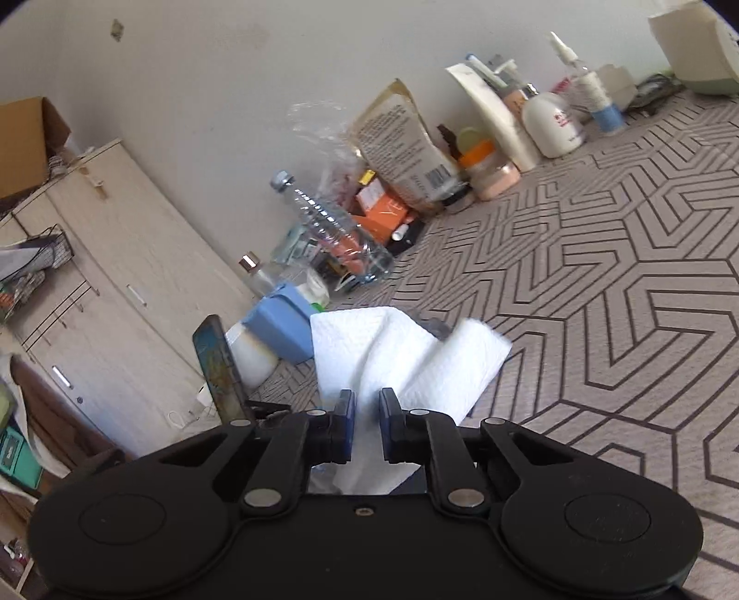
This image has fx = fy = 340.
camera depth of the spot at pixel (x=599, y=225) (inches) ... 8
lens-to-spot at pixel (x=200, y=186) distance (inches) ... 38
the spot at pixel (x=321, y=60) ↔ the spot at pixel (x=200, y=186) distance (inches) ... 24
the spot at pixel (x=489, y=346) ↔ the spot at pixel (x=222, y=57) distance (inches) ... 37
closer: the spot at pixel (x=292, y=74) or the spot at pixel (x=234, y=159) ... spot at pixel (x=292, y=74)
farther one between the spot at pixel (x=489, y=346) and the spot at pixel (x=222, y=57) ... spot at pixel (x=222, y=57)
measured depth of the spot at pixel (x=321, y=60) (inches) ... 22
